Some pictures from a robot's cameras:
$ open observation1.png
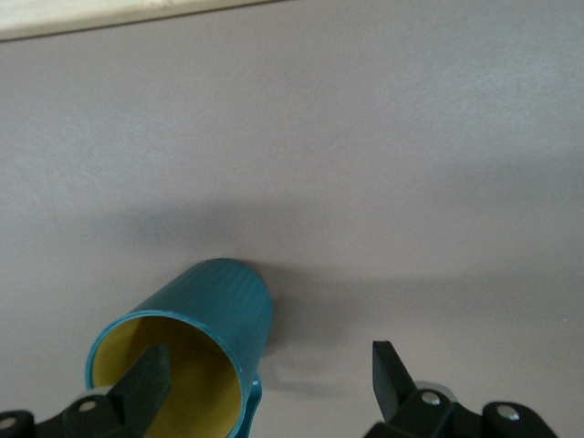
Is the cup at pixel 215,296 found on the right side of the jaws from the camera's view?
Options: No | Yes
No
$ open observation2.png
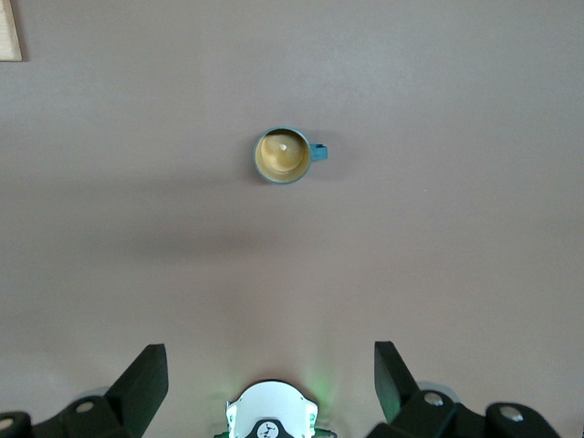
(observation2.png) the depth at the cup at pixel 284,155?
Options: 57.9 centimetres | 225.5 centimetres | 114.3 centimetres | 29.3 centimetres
57.9 centimetres
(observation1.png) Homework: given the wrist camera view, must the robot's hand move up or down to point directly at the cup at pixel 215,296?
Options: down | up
up
